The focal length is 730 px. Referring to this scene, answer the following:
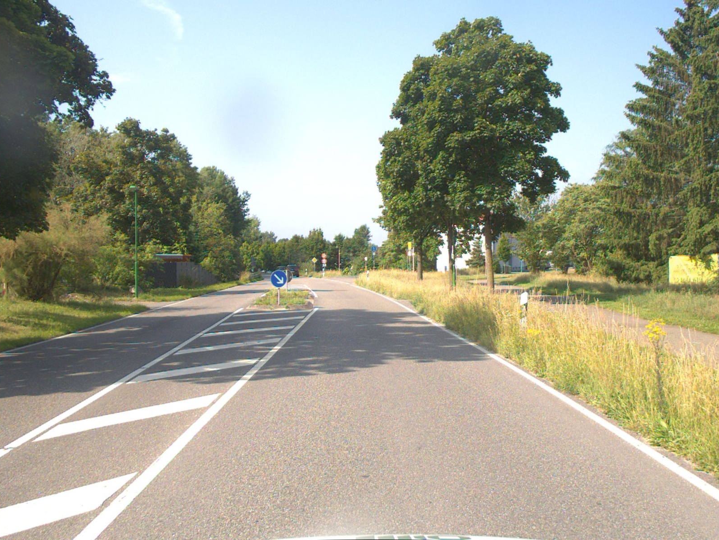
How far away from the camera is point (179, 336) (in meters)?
16.8

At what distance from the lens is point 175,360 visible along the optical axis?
12336mm

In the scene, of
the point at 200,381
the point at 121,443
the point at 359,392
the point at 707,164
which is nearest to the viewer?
the point at 121,443

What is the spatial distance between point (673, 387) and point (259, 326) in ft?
44.0

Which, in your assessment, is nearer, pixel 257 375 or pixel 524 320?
pixel 257 375

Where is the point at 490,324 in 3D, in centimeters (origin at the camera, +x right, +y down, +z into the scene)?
(272, 108, 1500)

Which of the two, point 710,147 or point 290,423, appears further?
point 710,147

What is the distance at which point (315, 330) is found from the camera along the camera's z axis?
59.3 feet

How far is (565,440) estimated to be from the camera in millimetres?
6668

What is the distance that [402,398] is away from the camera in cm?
861

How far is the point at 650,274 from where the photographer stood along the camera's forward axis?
126ft

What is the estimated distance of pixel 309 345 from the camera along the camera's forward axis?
14562mm

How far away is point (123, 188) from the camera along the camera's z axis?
38884 mm

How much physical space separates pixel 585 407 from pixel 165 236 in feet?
112

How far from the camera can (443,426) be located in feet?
23.3

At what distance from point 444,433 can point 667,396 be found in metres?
2.22

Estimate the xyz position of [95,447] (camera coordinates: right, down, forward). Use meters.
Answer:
(-2.32, 1.49, 6.43)

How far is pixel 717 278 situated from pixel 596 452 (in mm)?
20605

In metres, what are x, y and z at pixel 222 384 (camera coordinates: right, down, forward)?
(-1.84, 1.46, 9.76)

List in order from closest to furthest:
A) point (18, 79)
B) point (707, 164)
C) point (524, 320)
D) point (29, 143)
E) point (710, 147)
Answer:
point (524, 320) < point (18, 79) < point (29, 143) < point (710, 147) < point (707, 164)

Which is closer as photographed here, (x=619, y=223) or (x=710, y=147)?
(x=710, y=147)

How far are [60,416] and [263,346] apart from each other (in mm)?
6899

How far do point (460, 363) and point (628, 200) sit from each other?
104 ft
